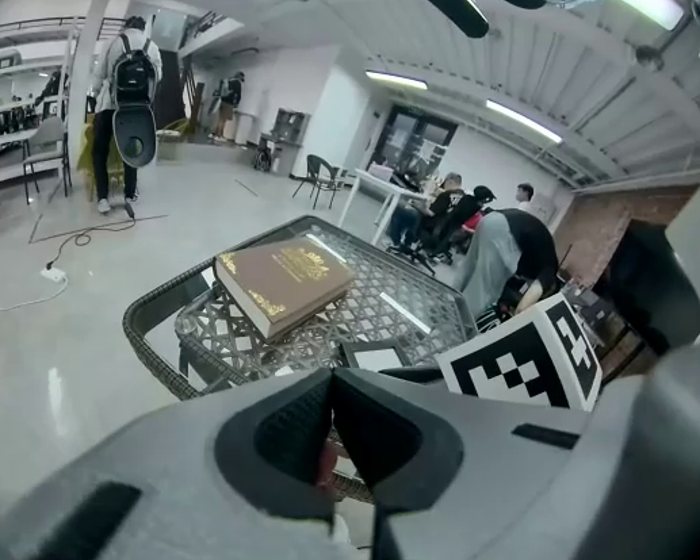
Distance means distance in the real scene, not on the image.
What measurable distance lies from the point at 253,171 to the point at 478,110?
14.909ft

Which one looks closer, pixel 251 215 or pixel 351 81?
pixel 251 215

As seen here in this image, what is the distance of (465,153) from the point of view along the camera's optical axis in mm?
3799

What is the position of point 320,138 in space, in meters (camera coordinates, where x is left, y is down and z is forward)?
(0.545, -2.822, 3.498)

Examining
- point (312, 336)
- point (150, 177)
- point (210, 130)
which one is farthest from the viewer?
point (210, 130)

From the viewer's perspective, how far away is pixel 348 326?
1.190 ft

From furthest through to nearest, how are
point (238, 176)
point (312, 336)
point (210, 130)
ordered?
point (210, 130) → point (238, 176) → point (312, 336)

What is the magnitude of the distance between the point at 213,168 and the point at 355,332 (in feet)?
12.226

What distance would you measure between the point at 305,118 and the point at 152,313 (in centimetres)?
434.2

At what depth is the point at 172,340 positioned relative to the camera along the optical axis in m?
0.198

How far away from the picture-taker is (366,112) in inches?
148.86

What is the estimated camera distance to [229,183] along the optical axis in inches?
94.03

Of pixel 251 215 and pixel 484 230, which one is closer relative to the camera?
pixel 484 230

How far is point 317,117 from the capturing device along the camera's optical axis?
3.140 m

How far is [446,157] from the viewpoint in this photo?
13.156ft

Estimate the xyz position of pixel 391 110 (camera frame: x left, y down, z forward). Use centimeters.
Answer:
(-114.7, -419.9, 412.5)

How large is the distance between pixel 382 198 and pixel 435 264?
234.8cm

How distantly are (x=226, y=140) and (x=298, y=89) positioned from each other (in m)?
1.948

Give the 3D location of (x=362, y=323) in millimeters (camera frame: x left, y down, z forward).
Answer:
(-23, 83, 383)

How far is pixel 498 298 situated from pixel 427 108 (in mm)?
4760

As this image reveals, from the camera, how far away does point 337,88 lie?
2.967 meters

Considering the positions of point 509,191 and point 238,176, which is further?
point 509,191

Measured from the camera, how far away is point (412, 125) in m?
4.086
